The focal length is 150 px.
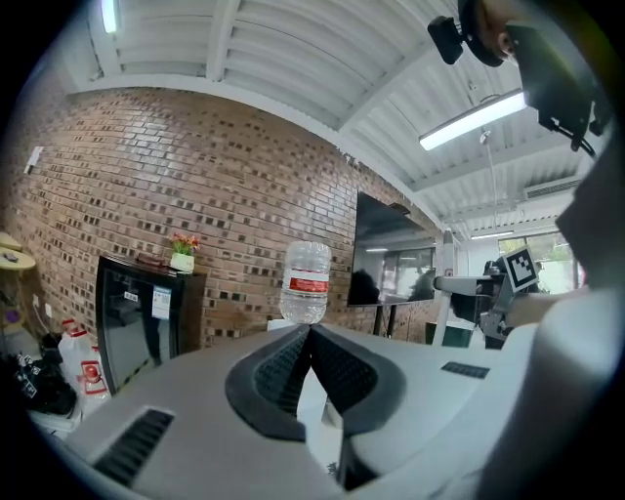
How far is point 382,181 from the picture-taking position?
185.6cm

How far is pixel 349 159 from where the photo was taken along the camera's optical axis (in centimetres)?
155.1

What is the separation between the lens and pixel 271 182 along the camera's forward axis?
1.07 m

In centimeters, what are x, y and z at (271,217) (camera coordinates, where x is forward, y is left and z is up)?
(105.1, 32.3, 23.3)

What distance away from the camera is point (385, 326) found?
5.270ft

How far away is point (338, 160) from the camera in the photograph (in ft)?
4.79

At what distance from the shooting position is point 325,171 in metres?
1.35

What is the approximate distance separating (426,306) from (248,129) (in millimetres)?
3689

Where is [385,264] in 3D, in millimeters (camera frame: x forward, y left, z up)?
(1002, -500, -111)

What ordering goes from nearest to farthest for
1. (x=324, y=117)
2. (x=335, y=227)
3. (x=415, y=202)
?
1. (x=335, y=227)
2. (x=324, y=117)
3. (x=415, y=202)

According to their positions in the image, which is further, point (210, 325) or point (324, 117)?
point (324, 117)

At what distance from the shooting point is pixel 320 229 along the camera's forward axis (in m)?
1.26

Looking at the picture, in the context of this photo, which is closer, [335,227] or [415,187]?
[335,227]

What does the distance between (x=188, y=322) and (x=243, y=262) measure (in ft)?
1.65

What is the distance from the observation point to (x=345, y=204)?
1429mm

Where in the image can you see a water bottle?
[308,282]

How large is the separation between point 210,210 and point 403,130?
2.38 meters

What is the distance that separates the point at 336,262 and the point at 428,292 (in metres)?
1.13
